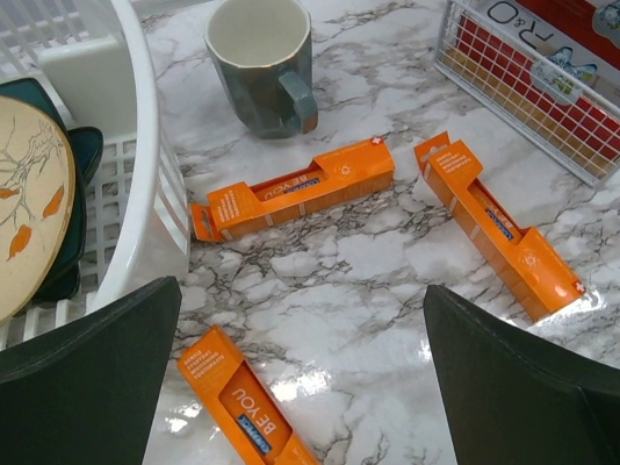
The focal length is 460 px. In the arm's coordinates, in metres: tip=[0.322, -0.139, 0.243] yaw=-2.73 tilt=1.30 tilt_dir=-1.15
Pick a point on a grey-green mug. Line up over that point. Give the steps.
Grey-green mug: pixel (259, 30)
Spot straight below the gripper: (322, 383)
Error right in the image ≈ -0.044 m
Error up in the image ≈ 0.261 m
Image right, in the arm's axes = (cos(yaw), sin(yaw)) = (cos(-2.73), sin(-2.73)) = (-0.916, -0.400)
Image up, in the arm's axes = (-sin(yaw), cos(yaw)) = (0.400, -0.916)
Move = error right × image right + error up × image up = -0.044 × (-0.916, -0.400) + 0.261 × (0.400, -0.916) = (0.145, -0.221) m
Goal = tip + move = (0.322, -0.139) + (0.145, -0.221) = (0.467, -0.360) m
Length of the move = √(0.145² + (-0.221)²) = 0.264 m
Lined up before the move (within 0.02 m)? 0.264 ≥ 0.02, so no
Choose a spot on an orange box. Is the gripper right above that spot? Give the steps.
Orange box: pixel (538, 277)
Spot straight below the gripper: (322, 383)
Error right in the image ≈ 0.166 m
Error up in the image ≈ 0.070 m
Image right, in the arm's axes = (cos(yaw), sin(yaw)) = (cos(-2.73), sin(-2.73)) = (-0.916, -0.400)
Image up, in the arm's axes = (-sin(yaw), cos(yaw)) = (0.400, -0.916)
Move = error right × image right + error up × image up = 0.166 × (-0.916, -0.400) + 0.070 × (0.400, -0.916) = (-0.124, -0.131) m
Goal = tip + move = (0.322, -0.139) + (-0.124, -0.131) = (0.198, -0.270) m
Length of the move = √((-0.124)² + (-0.131)²) = 0.180 m
Lined up (within 0.02 m)? 0.180 ≥ 0.02, so no
